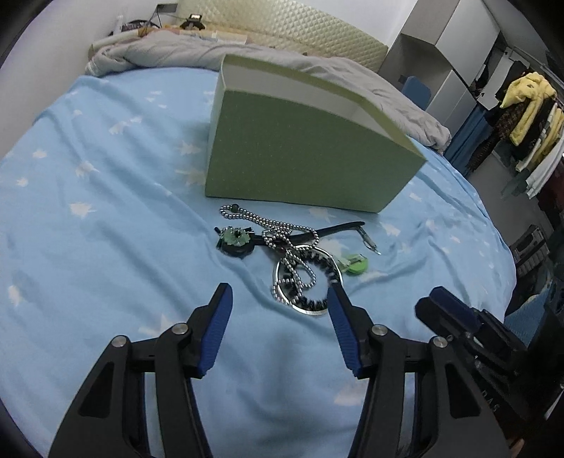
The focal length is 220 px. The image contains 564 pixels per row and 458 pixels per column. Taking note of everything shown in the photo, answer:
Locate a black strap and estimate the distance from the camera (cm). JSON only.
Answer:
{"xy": [335, 229], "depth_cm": 22.8}

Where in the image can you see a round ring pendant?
[307,282]

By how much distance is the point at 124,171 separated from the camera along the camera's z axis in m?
0.179

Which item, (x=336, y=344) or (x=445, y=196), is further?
(x=445, y=196)

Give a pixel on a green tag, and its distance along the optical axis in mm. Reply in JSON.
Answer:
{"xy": [356, 264], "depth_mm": 200}

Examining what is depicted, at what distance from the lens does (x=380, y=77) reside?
0.948m

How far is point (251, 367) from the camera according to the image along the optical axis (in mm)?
122

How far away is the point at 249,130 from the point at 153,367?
0.522 ft

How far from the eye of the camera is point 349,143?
0.589 feet

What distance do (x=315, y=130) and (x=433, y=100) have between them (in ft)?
6.752

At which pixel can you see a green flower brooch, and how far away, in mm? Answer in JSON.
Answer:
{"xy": [236, 241], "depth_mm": 170}

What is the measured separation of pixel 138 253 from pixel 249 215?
105mm

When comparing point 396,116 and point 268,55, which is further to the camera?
point 396,116

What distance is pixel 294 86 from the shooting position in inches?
10.63

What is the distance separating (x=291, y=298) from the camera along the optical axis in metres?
0.165

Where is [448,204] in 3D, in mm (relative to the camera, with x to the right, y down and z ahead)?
(457, -73, 451)

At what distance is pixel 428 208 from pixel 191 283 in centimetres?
44.2

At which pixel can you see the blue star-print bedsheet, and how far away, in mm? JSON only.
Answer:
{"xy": [106, 218], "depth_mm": 145}

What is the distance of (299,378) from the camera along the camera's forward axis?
126 mm

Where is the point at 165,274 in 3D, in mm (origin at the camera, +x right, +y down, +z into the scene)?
(-82, 30, 139)

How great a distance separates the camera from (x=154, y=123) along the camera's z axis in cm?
24.4

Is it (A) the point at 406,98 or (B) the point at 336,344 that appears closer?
(B) the point at 336,344
